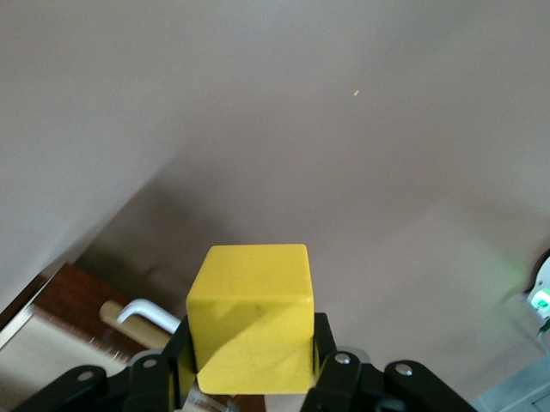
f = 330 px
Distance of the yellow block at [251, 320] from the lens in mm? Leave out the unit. 131
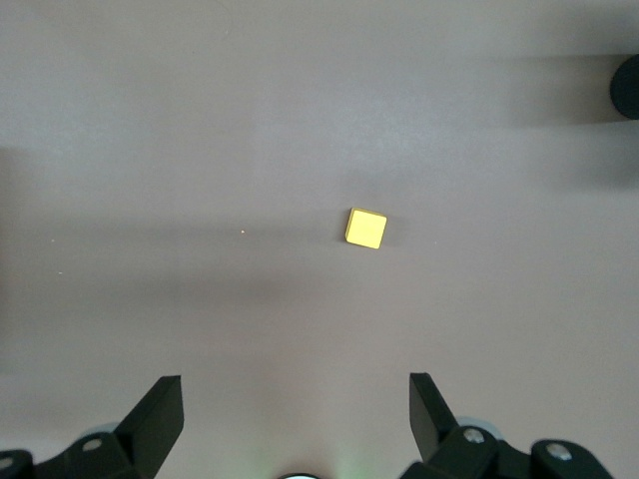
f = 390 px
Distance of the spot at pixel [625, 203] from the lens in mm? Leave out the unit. 614
